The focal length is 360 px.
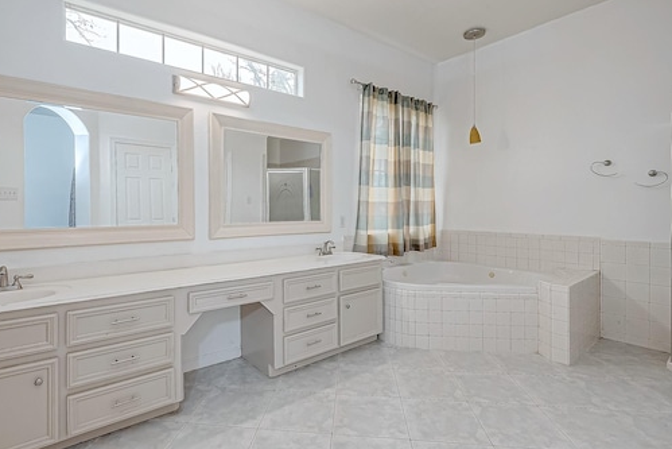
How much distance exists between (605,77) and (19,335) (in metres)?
4.42

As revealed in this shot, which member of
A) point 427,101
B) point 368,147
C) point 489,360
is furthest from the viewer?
point 427,101

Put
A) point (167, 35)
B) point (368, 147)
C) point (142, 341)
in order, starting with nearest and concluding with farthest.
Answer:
point (142, 341)
point (167, 35)
point (368, 147)

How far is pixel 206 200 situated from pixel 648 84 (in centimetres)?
358

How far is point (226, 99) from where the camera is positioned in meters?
2.57

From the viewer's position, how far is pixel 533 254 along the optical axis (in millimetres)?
3744

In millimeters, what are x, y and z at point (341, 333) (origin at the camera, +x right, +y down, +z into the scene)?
(26, 816, 2780)

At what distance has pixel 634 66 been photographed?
3.14 m

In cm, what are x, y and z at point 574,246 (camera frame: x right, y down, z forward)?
(213, 19, 351)

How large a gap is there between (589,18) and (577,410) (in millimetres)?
3149

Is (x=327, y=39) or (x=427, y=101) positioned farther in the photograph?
(x=427, y=101)

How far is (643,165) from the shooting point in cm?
315

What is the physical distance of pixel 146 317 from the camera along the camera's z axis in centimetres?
180

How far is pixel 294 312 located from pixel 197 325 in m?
0.72

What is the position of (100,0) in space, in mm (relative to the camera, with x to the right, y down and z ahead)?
(-1425, -1349, 2010)

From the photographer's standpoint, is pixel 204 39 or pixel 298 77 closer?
pixel 204 39

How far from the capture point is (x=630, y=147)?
126 inches

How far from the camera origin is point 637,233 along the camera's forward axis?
3213 millimetres

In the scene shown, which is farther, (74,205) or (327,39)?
(327,39)

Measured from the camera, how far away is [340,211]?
11.2 feet

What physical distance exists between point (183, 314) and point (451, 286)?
209cm

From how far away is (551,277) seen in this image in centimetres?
330

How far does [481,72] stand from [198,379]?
398 cm
